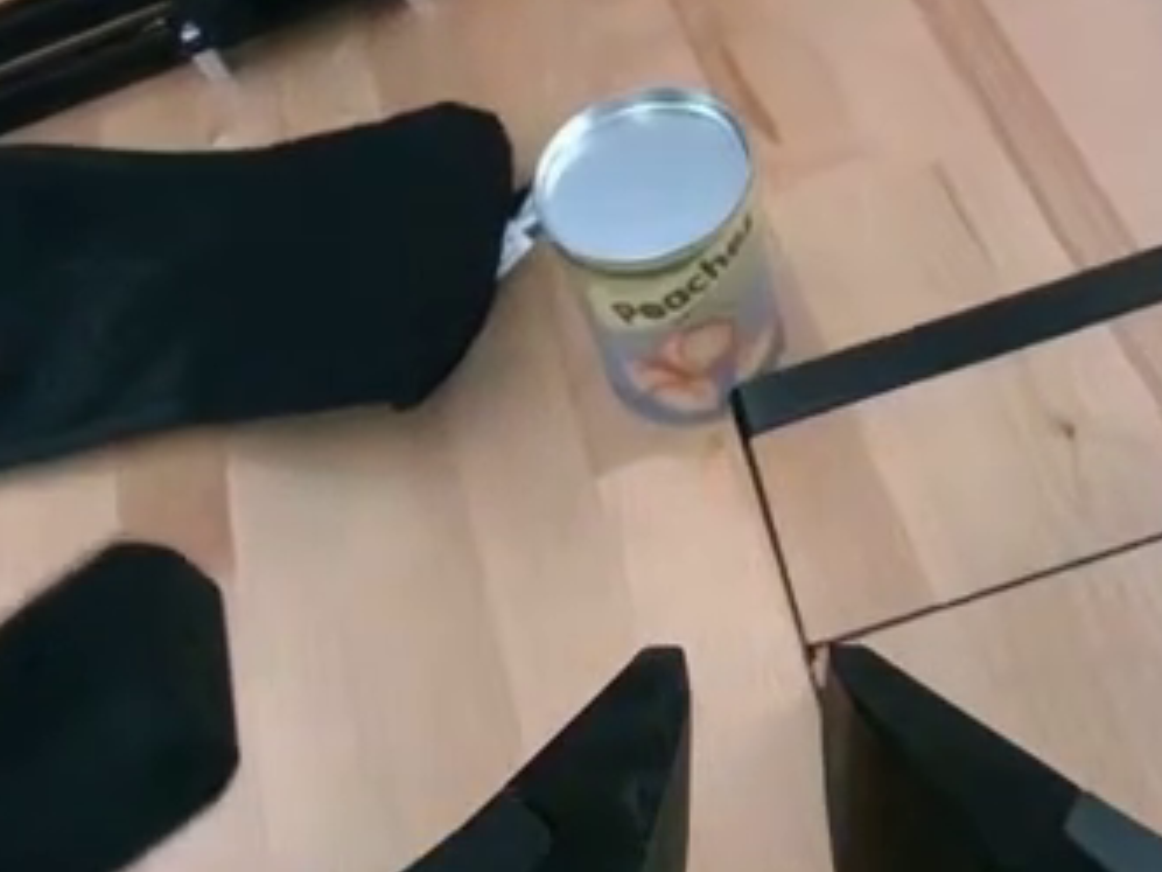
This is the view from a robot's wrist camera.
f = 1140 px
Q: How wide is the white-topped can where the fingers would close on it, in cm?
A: Approximately 6.1 centimeters
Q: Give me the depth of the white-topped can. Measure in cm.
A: Approximately 34.5 centimeters
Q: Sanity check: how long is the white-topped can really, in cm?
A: Approximately 11.0 centimeters
